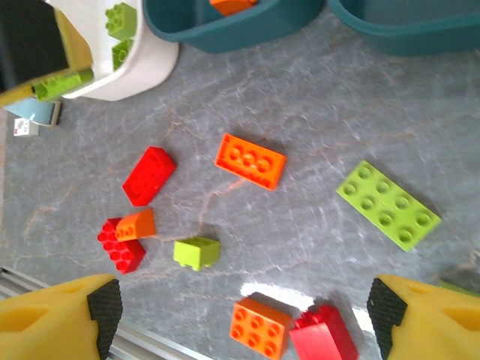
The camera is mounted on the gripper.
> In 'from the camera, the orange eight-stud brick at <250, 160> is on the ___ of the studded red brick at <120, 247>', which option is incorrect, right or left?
left
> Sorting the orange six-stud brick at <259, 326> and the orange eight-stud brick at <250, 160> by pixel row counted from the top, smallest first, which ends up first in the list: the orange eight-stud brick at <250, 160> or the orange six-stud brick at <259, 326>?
the orange eight-stud brick
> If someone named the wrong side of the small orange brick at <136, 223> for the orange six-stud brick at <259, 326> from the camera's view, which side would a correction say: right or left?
right
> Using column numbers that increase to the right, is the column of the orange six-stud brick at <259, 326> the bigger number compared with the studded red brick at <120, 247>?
yes
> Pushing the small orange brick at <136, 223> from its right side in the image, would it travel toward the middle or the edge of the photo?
the edge
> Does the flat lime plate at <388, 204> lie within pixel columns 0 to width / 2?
no
